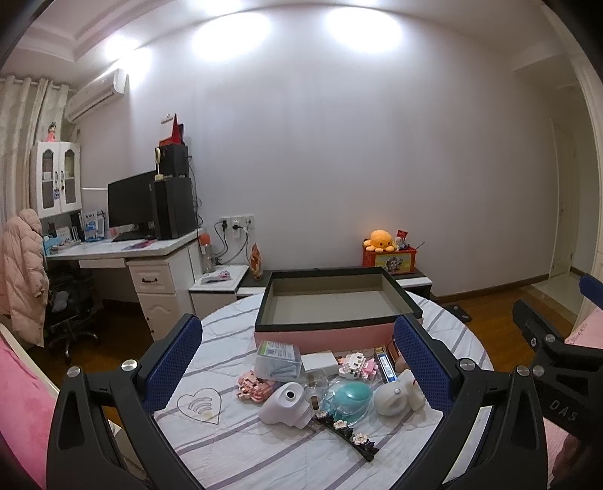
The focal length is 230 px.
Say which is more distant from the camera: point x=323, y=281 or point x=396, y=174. point x=396, y=174
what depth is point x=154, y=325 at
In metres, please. approximately 1.17m
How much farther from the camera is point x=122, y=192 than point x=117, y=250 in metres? approximately 0.24m
